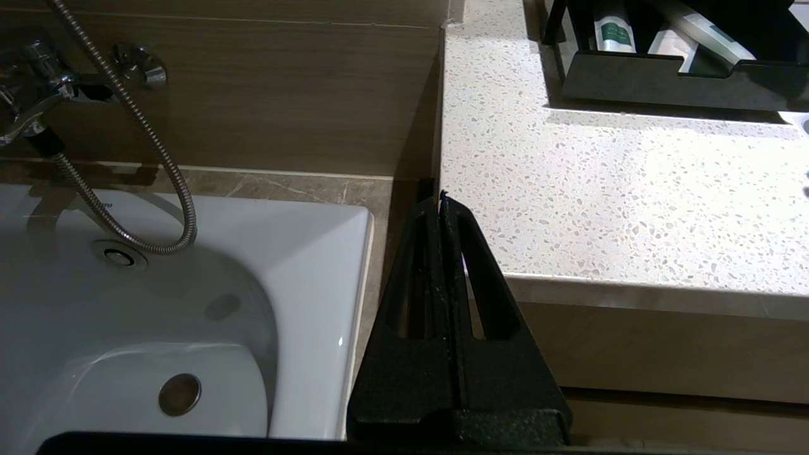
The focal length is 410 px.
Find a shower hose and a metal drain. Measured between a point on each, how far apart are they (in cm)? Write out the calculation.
Shower hose: at (144, 245), depth ≈ 48.3 cm
Metal drain: at (181, 390), depth ≈ 55.0 cm
Offset across the image ≈ 19.8 cm
Depth offset = 55.0 - 48.3 = 6.7 cm
Total distance = sqrt(offset across the image^2 + depth offset^2) = sqrt(19.8^2 + 6.7^2) = 20.9 cm
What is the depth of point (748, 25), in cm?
37.9
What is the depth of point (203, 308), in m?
0.552
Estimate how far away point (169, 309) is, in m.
0.559
